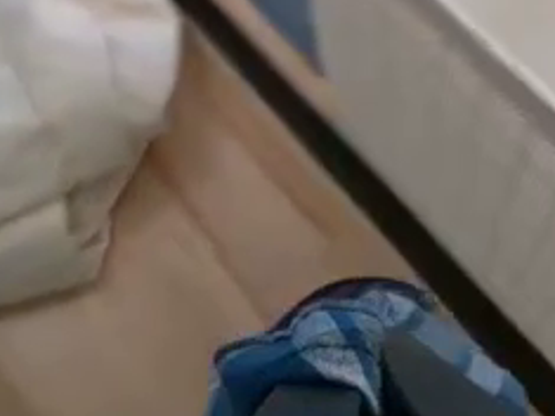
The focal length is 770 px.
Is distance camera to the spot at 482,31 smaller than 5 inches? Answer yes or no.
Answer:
no
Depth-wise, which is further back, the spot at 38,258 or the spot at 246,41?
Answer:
the spot at 246,41
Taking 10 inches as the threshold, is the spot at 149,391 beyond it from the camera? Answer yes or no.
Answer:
yes
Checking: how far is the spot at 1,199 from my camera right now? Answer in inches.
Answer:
18.7 inches
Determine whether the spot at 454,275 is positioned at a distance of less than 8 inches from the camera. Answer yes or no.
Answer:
no
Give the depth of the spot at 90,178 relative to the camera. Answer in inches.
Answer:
19.6 inches
